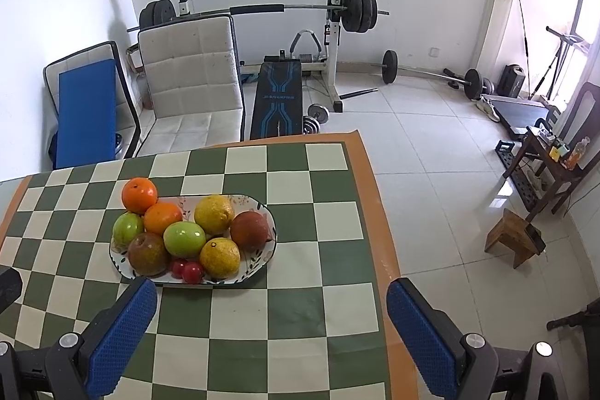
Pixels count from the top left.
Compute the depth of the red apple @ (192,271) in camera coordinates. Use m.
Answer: Roughly 0.356 m
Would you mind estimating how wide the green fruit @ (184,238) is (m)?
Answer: Roughly 0.059 m
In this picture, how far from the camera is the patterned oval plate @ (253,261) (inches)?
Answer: Roughly 15.8 in
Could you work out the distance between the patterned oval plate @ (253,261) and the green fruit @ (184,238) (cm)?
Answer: Roughly 10.3 cm
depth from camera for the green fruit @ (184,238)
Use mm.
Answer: Roughly 369 mm
